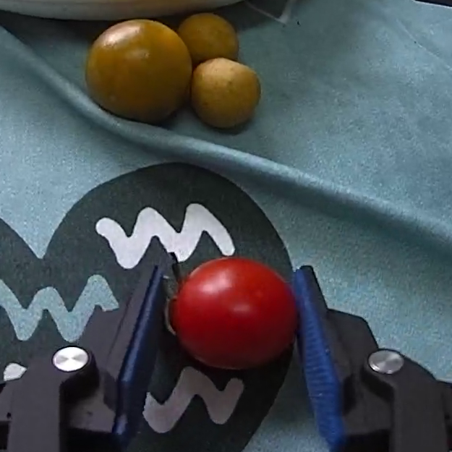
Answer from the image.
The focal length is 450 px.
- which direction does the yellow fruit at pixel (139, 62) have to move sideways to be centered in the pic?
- right
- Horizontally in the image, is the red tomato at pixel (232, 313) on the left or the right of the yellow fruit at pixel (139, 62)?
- right
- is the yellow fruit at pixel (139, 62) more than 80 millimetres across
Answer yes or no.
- no
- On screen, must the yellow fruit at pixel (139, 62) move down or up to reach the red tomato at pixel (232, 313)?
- down
